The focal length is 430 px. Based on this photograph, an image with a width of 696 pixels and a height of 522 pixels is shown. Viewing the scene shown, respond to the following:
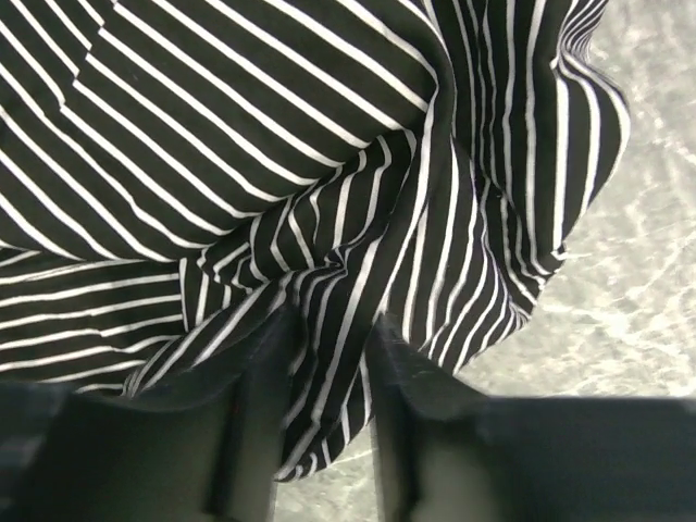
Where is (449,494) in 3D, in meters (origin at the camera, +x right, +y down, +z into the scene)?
(0.013, 0.028, 0.052)

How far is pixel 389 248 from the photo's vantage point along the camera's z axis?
0.138 m

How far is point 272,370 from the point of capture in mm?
115

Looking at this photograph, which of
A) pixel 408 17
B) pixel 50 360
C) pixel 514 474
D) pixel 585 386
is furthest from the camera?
pixel 585 386

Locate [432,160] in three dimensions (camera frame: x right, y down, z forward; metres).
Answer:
(0.028, -0.034, 0.140)

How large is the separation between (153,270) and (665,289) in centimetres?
41.0

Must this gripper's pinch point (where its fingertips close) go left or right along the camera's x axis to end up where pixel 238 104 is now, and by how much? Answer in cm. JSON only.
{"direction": "left", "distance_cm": 3.0}

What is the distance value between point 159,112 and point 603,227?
1.116ft

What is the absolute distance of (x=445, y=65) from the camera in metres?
0.136

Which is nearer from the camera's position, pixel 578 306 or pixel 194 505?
pixel 194 505

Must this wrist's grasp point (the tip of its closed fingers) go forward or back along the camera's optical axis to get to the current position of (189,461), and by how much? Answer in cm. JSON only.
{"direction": "back", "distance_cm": 9.0}

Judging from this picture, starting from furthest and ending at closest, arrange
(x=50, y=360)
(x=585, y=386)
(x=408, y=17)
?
(x=585, y=386) → (x=50, y=360) → (x=408, y=17)

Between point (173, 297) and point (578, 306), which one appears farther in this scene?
point (578, 306)

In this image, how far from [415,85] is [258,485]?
12.4 centimetres

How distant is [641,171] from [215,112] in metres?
0.351

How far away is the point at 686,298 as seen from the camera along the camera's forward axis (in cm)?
37.8

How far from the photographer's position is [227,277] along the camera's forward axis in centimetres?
16.8

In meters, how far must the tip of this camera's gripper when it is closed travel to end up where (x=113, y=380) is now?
0.107

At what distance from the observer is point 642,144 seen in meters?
0.341

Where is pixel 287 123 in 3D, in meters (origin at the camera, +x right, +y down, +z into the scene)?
(-0.020, -0.047, 0.141)

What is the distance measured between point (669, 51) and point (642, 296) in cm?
19.8

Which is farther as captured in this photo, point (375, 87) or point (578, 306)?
point (578, 306)

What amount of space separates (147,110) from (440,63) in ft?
0.324

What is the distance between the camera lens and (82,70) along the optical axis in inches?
5.62

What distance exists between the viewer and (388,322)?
12.6 cm

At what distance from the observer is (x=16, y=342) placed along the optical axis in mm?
177

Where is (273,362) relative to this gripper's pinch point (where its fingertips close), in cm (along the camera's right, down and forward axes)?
(-1.4, 0.9, -3.4)
